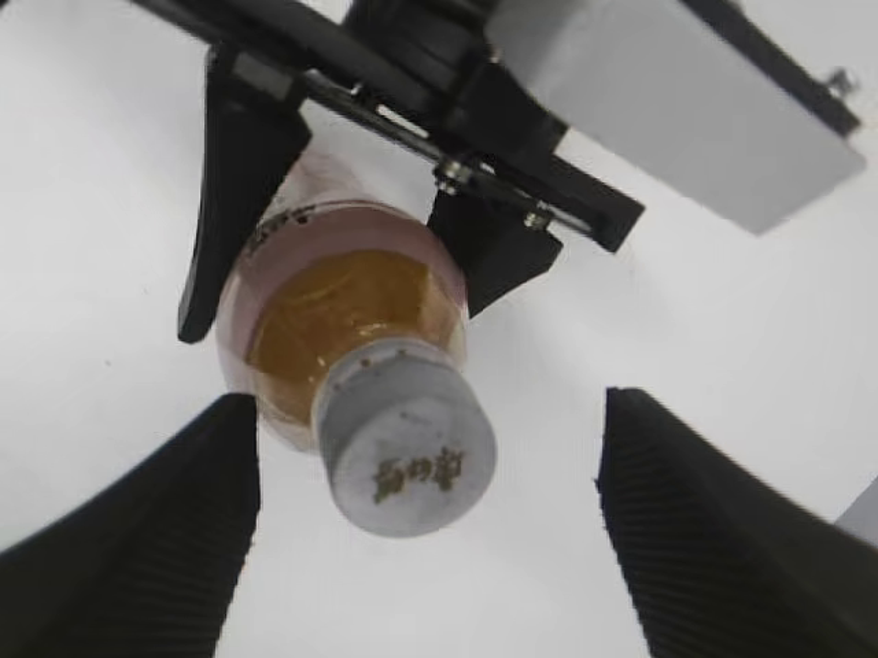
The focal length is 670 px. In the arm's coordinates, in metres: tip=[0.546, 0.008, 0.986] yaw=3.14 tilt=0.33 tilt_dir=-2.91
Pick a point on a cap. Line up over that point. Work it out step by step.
Cap: at (404, 432)
Spot straight below the gripper: (435, 445)
Error right in the image: about -0.009 m
Error up in the image: about 0.012 m
Image right, in the arm's axes = (cos(yaw), sin(yaw)) = (cos(3.14), sin(3.14)) = (-1.000, 0.002)
Image up, in the arm's axes = (-sin(yaw), cos(yaw)) = (-0.002, -1.000)
Move = error right * image right + error up * image up = -0.009 * (-1.000, 0.002) + 0.012 * (-0.002, -1.000) = (0.009, -0.012) m
Target = tip + move = (0.546, 0.008) + (0.009, -0.012) = (0.555, -0.004) m
Length of the move = sqrt(0.009^2 + (-0.012)^2) = 0.015 m
Lined up already (within 0.02 m)? 0.015 < 0.02, so yes
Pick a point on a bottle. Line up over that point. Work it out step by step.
Bottle: at (343, 314)
Spot straight below the gripper: (435, 445)
Error right in the image: about -0.011 m
Error up in the image: about 0.019 m
Image right, in the arm's axes = (cos(yaw), sin(yaw)) = (cos(3.14), sin(3.14)) = (-1.000, 0.002)
Image up, in the arm's axes = (-sin(yaw), cos(yaw)) = (-0.002, -1.000)
Move = error right * image right + error up * image up = -0.011 * (-1.000, 0.002) + 0.019 * (-0.002, -1.000) = (0.011, -0.019) m
Target = tip + move = (0.546, 0.008) + (0.011, -0.019) = (0.557, -0.011) m
Length of the move = sqrt(0.011^2 + (-0.019)^2) = 0.022 m
Lined up already (within 0.02 m)? 0.022 >= 0.02, so no
